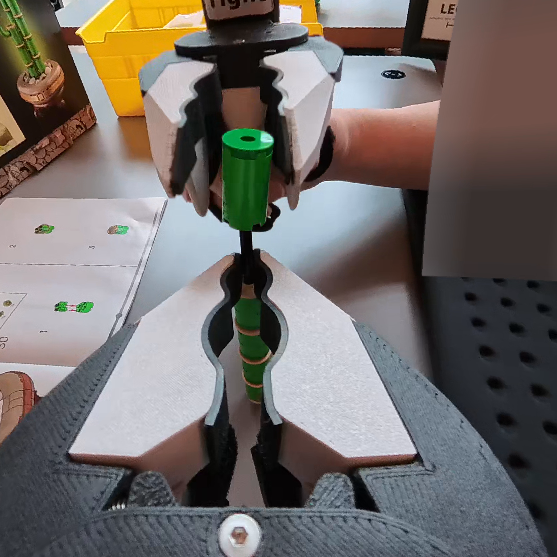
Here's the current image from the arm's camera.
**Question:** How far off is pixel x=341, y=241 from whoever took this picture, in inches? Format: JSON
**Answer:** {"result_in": 12.9}

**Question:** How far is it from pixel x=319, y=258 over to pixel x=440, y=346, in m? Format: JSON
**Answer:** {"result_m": 0.118}

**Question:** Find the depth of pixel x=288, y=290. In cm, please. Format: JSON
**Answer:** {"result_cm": 10.9}

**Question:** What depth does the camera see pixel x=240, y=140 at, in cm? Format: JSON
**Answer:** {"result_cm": 10.9}

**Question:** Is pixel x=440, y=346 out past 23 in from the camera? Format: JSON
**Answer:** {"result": false}

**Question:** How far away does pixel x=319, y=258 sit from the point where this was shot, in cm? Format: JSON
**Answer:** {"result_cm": 31.3}

